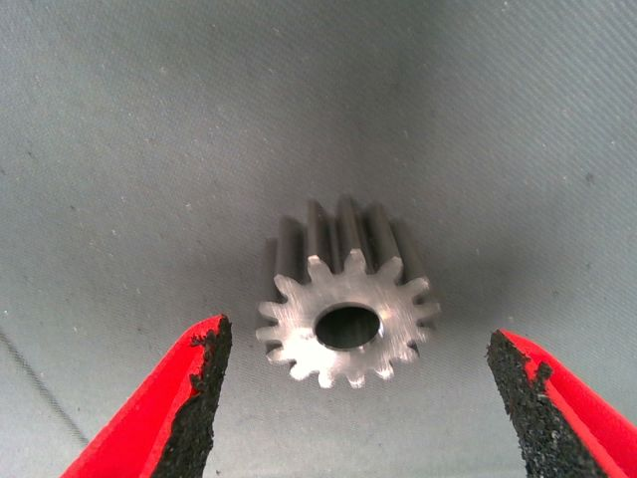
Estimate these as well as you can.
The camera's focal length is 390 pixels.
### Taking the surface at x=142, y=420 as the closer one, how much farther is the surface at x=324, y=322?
0.9 inches

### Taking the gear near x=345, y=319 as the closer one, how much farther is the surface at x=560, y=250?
0.8 inches

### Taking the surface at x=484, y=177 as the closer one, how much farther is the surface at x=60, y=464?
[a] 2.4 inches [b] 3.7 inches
[a]

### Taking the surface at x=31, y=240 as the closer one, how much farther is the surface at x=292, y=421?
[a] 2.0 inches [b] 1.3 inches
[a]

